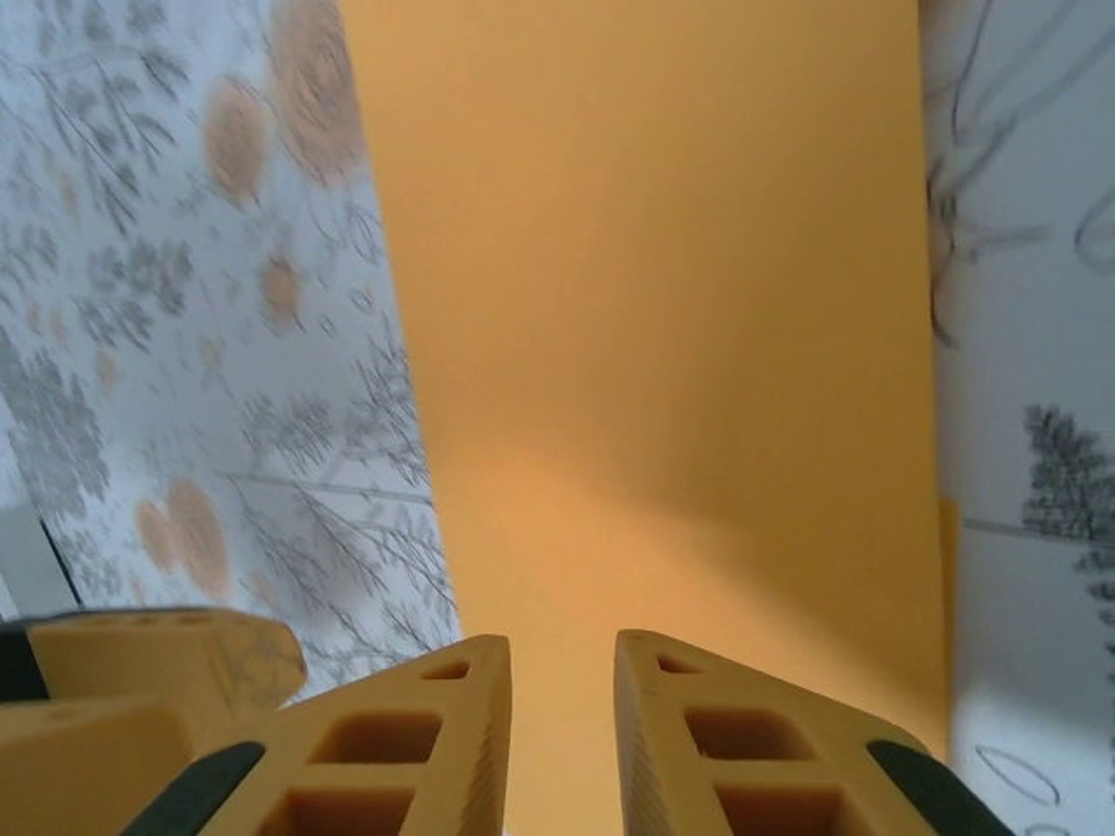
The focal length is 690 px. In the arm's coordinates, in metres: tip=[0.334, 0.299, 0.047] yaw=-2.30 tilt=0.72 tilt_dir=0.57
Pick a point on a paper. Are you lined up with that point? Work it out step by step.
Paper: pixel (655, 218)
Where the gripper would land, going straight down: (677, 582)
Offset right in the image ≈ -0.005 m
Offset up in the image ≈ 0.058 m
Image right, in the arm's axes = (cos(yaw), sin(yaw)) = (cos(-2.30), sin(-2.30)) = (-0.666, -0.746)
Image up, in the arm's axes = (-sin(yaw), cos(yaw)) = (0.746, -0.666)
Move = offset right × image right + offset up × image up = -0.005 × (-0.666, -0.746) + 0.058 × (0.746, -0.666) = (0.047, -0.035) m
Goal = tip + move = (0.334, 0.299) + (0.047, -0.035) = (0.381, 0.264) m
Distance to move = √(0.047² + (-0.035)²) = 0.059 m
Lined up (within 0.02 m)? 0.059 ≥ 0.02, so no
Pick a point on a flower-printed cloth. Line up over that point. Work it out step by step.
Flower-printed cloth: pixel (211, 443)
Where the gripper would land, going straight down: (677, 582)
Offset right in the image ≈ -0.167 m
Offset up in the image ≈ -0.008 m (as if seen from straight overhead; perspective puts the point's pixel above the landing spot)
Image right, in the arm's axes = (cos(yaw), sin(yaw)) = (cos(-2.30), sin(-2.30)) = (-0.666, -0.746)
Image up, in the arm's axes = (-sin(yaw), cos(yaw)) = (0.746, -0.666)
Move = offset right × image right + offset up × image up = -0.167 × (-0.666, -0.746) + (-0.008) × (0.746, -0.666) = (0.105, 0.130) m
Goal = tip + move = (0.334, 0.299) + (0.105, 0.130) = (0.439, 0.429) m
Distance to move = √(0.105² + 0.130²) = 0.167 m
Lined up before moving (within 0.02 m)? 0.167 ≥ 0.02, so no
